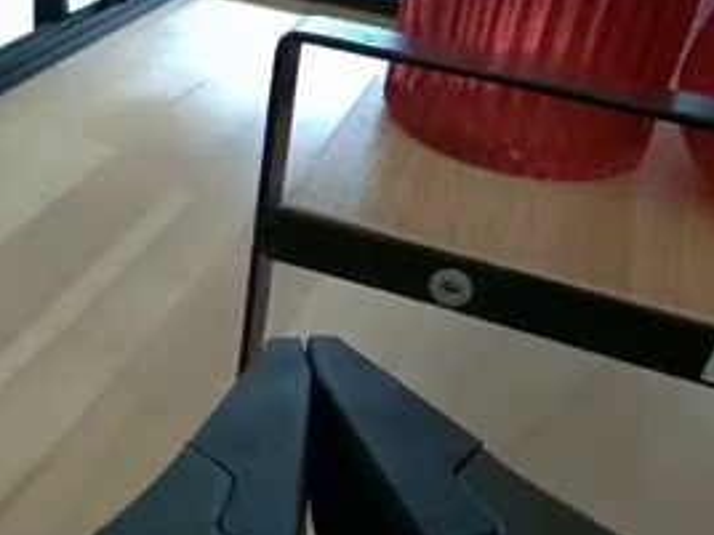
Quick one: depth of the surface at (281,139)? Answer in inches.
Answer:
6.2 inches
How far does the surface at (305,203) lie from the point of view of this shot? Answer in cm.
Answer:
16.1 centimeters
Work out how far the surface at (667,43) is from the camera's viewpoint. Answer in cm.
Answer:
17.4 centimeters
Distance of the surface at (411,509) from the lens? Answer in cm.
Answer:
6.6 centimeters
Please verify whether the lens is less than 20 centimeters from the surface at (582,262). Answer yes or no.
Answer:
yes
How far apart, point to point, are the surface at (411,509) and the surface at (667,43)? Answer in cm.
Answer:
13.5 centimeters
